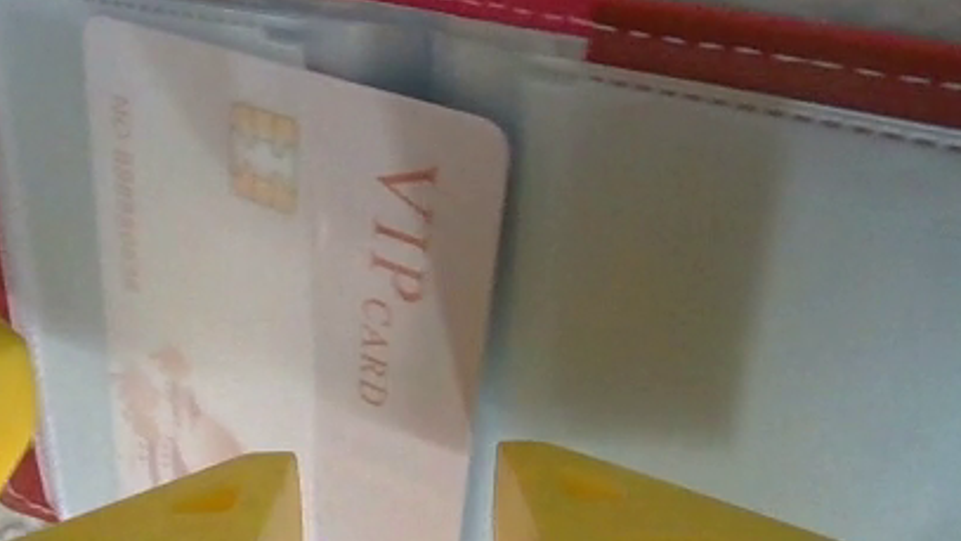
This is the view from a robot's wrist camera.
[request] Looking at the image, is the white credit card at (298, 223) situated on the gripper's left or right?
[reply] Left
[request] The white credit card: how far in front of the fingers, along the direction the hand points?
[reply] 2.0 centimetres
